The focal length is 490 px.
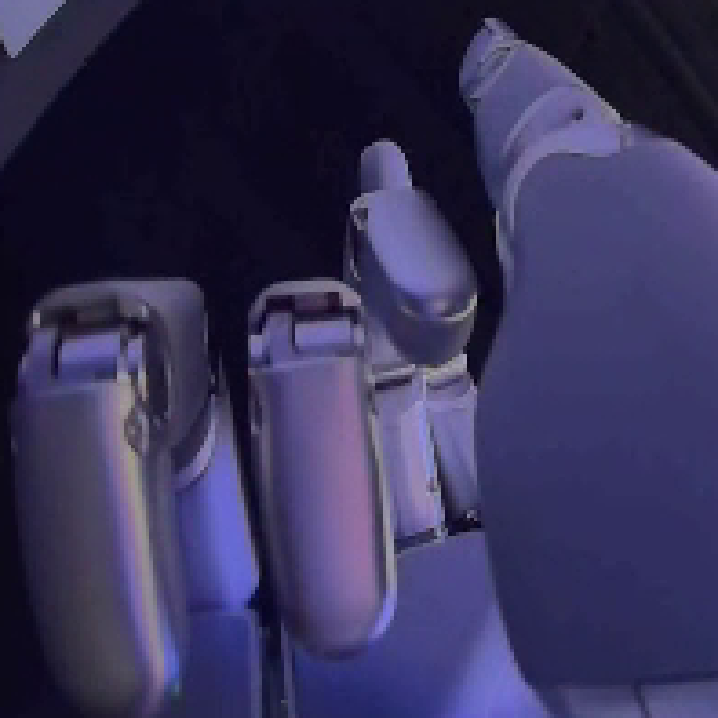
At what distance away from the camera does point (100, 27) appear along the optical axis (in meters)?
0.241

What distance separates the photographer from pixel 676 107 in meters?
0.875

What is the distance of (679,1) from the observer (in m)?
0.902

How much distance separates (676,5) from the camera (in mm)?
897

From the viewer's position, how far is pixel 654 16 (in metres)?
0.871
